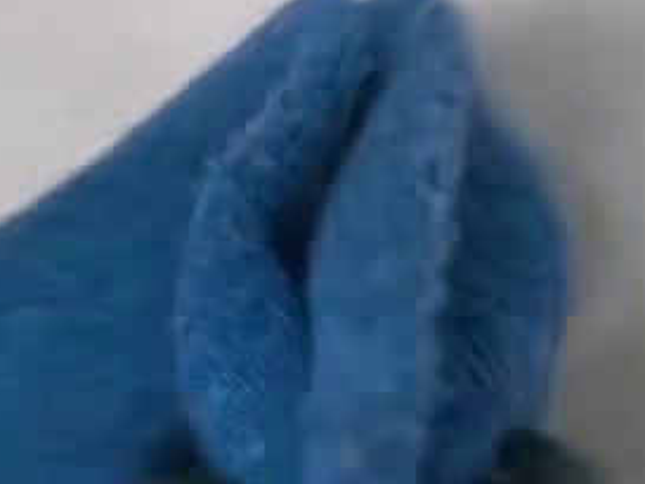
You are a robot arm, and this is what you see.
<question>Can you estimate how far pixel <549, 234> is from pixel <225, 296>? I need it in cm. No need to be exact. Return JSON.</question>
<answer>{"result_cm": 3}</answer>
<question>Could you work out the distance between pixel <34, 473> and pixel <388, 22>? I need it in cm. No need to be exact. Return JSON.</question>
<answer>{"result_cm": 6}</answer>
<question>What distance is pixel <57, 201> from the camera at? I need it in cm. No need to be exact. Return JSON.</question>
<answer>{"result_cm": 11}</answer>
<question>Range to pixel <549, 234>? I need it in cm. No need to be exact. Return JSON.</question>
<answer>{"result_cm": 9}</answer>
